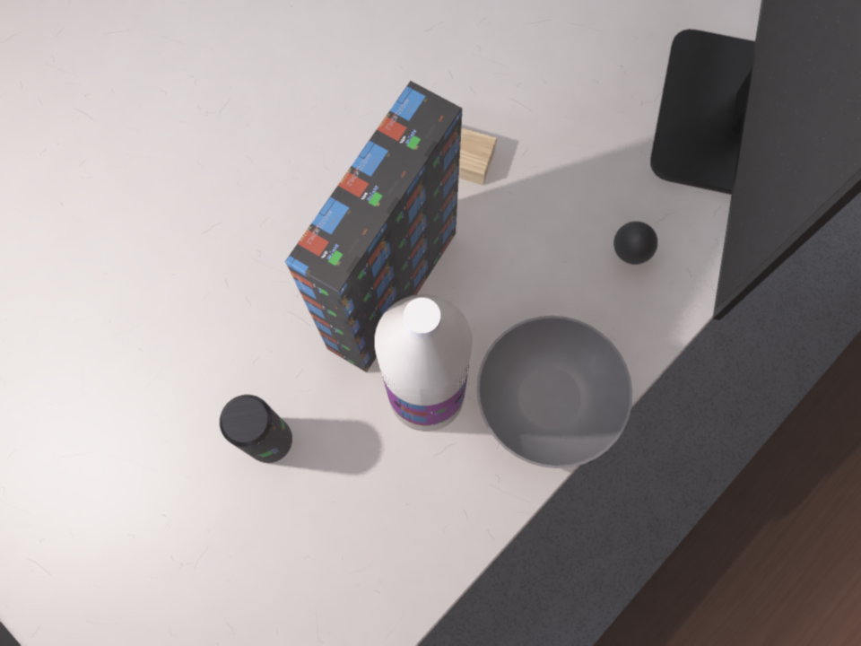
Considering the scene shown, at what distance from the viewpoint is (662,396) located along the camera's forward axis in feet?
5.795

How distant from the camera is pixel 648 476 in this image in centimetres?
172.0

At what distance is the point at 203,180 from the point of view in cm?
107.8

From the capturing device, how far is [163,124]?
1.101m

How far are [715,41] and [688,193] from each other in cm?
21.5

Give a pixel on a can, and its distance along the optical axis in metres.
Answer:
[256,429], 0.854 metres

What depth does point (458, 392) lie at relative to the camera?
85.4 centimetres

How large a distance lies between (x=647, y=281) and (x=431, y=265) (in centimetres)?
25.9

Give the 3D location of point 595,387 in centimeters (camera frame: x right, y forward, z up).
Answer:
(18.9, 99.0, -7.3)

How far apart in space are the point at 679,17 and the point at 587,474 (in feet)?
3.001

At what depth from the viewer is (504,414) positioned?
0.979 metres

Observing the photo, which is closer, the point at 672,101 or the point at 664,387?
the point at 672,101

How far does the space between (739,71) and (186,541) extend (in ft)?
2.900

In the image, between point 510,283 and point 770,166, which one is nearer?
point 770,166

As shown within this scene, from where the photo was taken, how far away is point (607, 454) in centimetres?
173.4

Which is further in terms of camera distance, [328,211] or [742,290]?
[742,290]

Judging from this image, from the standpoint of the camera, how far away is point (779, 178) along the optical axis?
2.585ft

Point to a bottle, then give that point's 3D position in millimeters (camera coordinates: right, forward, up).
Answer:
(424,360), at (-5, 737, -32)

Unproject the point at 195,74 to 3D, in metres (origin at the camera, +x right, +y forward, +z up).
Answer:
(-0.306, 1.121, 0.322)
